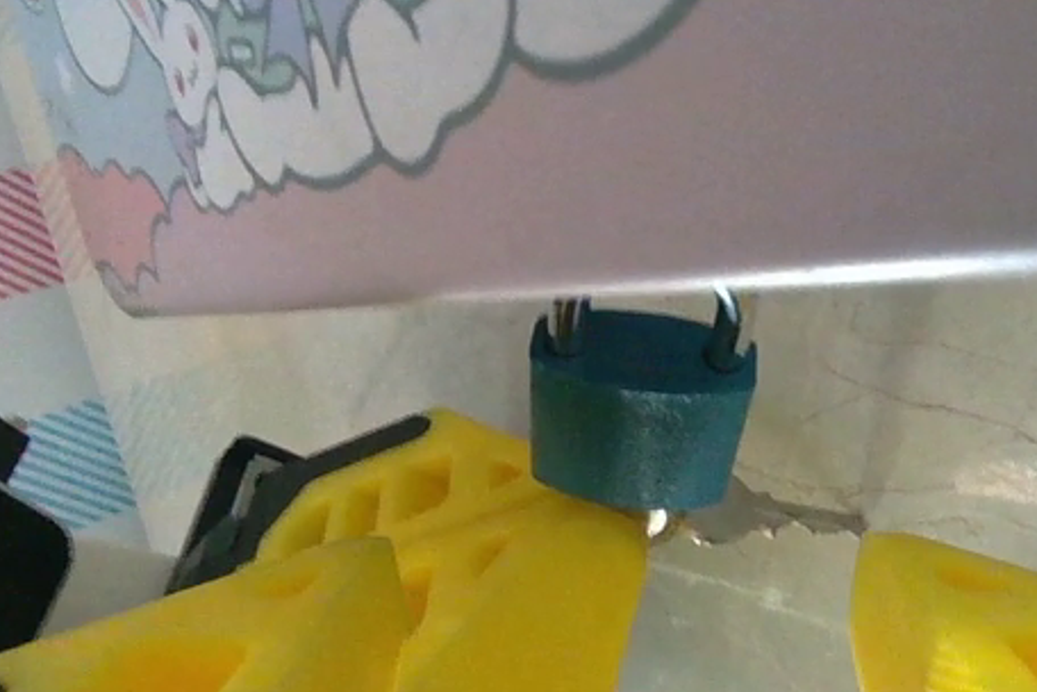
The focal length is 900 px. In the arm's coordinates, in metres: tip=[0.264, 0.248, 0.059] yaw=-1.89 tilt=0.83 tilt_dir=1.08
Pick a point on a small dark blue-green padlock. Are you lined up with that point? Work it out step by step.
Small dark blue-green padlock: at (642, 392)
Where the gripper would land if it went straight down: (890, 405)
Gap right in the picture ~ -0.007 m
Gap up in the picture ~ 0.017 m
Picture right, in the arm's axes = (cos(yaw), sin(yaw)) = (cos(-1.89), sin(-1.89)) = (-0.314, -0.949)
Picture up, in the arm's axes = (-sin(yaw), cos(yaw)) = (0.949, -0.314)
Move = gap right * picture right + gap up * picture up = -0.007 * (-0.314, -0.949) + 0.017 * (0.949, -0.314) = (0.018, 0.001) m
Target = tip + move = (0.264, 0.248) + (0.018, 0.001) = (0.282, 0.249) m
Length of the move = sqrt(0.018**2 + 0.001**2) = 0.018 m
Lined up (within 0.02 m)? 0.018 < 0.02, so yes
